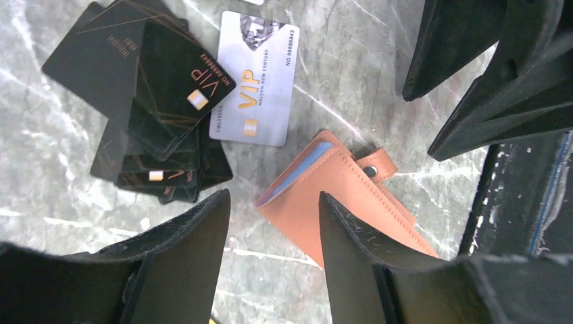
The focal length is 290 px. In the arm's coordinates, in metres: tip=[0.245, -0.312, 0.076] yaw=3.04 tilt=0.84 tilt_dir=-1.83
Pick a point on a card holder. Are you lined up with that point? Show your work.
Card holder: at (335, 175)
Spot straight below the gripper: (262, 182)
Gap right in the image ≈ 0.040 m
Gap up in the image ≈ 0.008 m
Image right, in the arm's axes = (cos(yaw), sin(yaw)) = (cos(3.04), sin(3.04)) = (-0.995, 0.101)
Image up, in the arm's axes = (-sin(yaw), cos(yaw)) = (-0.101, -0.995)
Move = gap right × image right + gap up × image up = 0.040 × (-0.995, 0.101) + 0.008 × (-0.101, -0.995) = (-0.041, -0.004) m
Target = tip + move = (0.245, -0.312) + (-0.041, -0.004) = (0.204, -0.316) m
Length of the move = √((-0.041)² + (-0.004)²) = 0.041 m
Lined up (within 0.02 m)? 0.041 ≥ 0.02, so no
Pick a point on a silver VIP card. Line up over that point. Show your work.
Silver VIP card: at (257, 40)
Spot straight below the gripper: (262, 182)
Gap right in the image ≈ -0.004 m
Gap up in the image ≈ 0.098 m
Image right, in the arm's axes = (cos(yaw), sin(yaw)) = (cos(3.04), sin(3.04)) = (-0.995, 0.101)
Image up, in the arm's axes = (-sin(yaw), cos(yaw)) = (-0.101, -0.995)
Move = gap right × image right + gap up × image up = -0.004 × (-0.995, 0.101) + 0.098 × (-0.101, -0.995) = (-0.006, -0.098) m
Target = tip + move = (0.245, -0.312) + (-0.006, -0.098) = (0.239, -0.410) m
Length of the move = √((-0.006)² + (-0.098)²) = 0.098 m
Lined up to begin with (within 0.02 m)? 0.098 ≥ 0.02, so no
